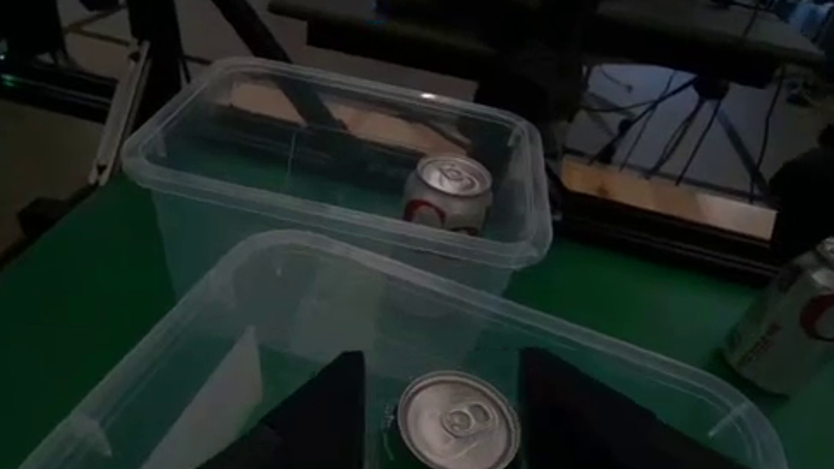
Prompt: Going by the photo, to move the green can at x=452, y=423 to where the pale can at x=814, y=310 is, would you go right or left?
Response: Right

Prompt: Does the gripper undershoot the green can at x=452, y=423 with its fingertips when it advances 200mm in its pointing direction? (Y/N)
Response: N

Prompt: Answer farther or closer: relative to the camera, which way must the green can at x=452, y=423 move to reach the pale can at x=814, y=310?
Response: Farther

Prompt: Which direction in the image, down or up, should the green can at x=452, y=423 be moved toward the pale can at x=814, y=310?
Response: Up

